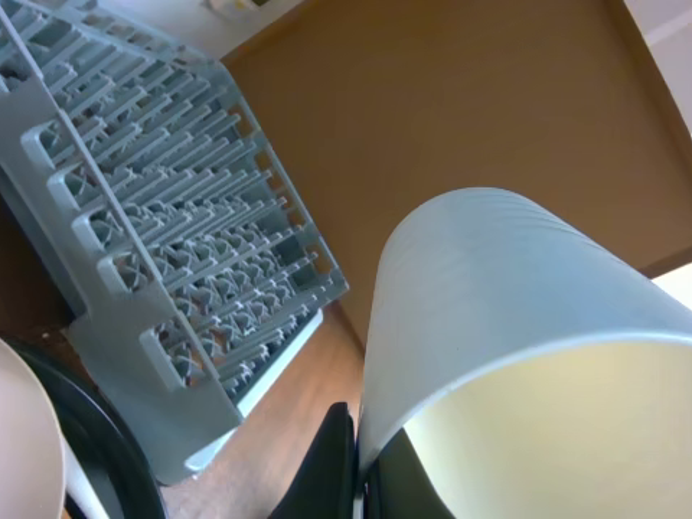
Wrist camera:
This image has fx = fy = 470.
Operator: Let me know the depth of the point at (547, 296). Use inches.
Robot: 3.1 in
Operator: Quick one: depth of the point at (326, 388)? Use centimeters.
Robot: 81.7 cm
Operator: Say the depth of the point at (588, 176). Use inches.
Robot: 36.5 in
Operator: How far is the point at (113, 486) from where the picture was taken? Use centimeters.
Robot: 37.9 cm
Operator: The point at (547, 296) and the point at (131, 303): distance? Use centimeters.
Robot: 39.0 cm
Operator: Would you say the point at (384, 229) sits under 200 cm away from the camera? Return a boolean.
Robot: true
